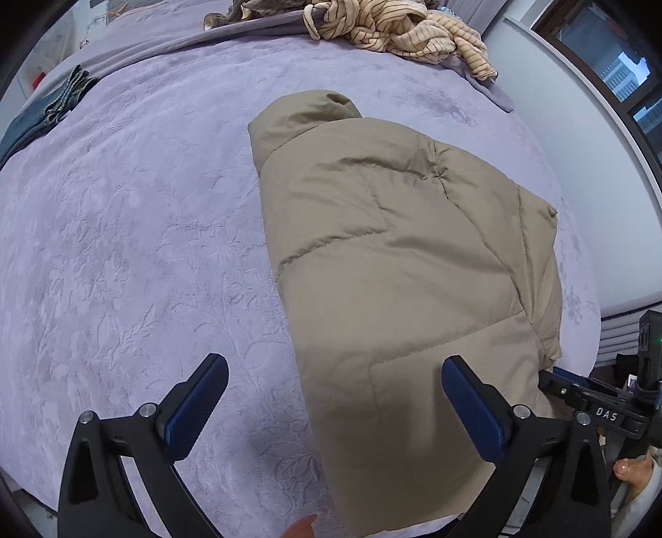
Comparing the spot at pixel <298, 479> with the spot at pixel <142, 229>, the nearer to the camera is the spot at pixel <298, 479>.
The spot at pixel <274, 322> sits 22.7 cm from the camera.
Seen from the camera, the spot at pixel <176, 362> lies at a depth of 20.0 cm.
